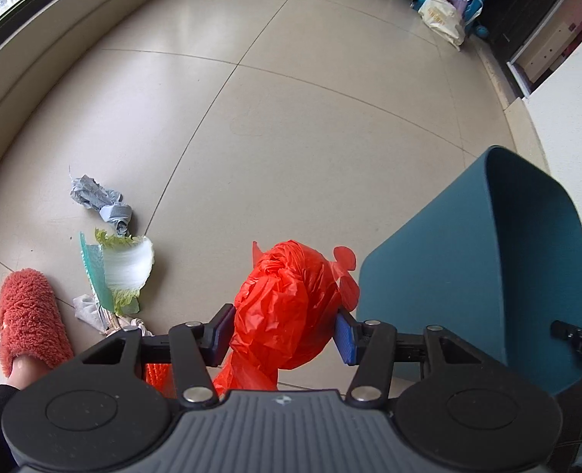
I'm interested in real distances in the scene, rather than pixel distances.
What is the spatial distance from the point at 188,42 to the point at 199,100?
23.3 centimetres

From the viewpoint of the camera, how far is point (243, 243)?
0.41 m

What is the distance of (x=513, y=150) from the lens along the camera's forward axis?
662 millimetres

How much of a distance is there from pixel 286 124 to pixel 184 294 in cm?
34.3

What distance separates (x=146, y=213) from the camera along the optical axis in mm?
394

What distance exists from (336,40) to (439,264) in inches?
27.45

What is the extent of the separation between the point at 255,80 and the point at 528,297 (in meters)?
0.62

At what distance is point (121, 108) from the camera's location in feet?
1.47

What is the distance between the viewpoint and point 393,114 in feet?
1.88

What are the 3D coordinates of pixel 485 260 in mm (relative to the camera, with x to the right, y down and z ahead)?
(142, 16, 172)

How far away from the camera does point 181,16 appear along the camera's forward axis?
0.59 m

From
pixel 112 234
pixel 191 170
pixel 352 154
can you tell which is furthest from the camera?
pixel 352 154

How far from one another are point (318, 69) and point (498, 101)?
0.73 m

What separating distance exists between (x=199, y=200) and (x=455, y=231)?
0.35 metres

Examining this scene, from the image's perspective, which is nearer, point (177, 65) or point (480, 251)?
point (480, 251)

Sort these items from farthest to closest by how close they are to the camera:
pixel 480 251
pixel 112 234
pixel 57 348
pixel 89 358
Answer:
pixel 112 234
pixel 57 348
pixel 480 251
pixel 89 358

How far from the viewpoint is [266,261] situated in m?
0.13

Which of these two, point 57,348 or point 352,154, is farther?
point 352,154

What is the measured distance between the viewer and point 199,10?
1.994 ft

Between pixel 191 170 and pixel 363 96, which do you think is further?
pixel 363 96

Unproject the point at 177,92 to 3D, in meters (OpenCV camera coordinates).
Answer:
(-0.224, -0.288, 0.483)

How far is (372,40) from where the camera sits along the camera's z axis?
0.69 meters

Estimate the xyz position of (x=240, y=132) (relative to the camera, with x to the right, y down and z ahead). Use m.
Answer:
(-0.088, -0.183, 0.474)
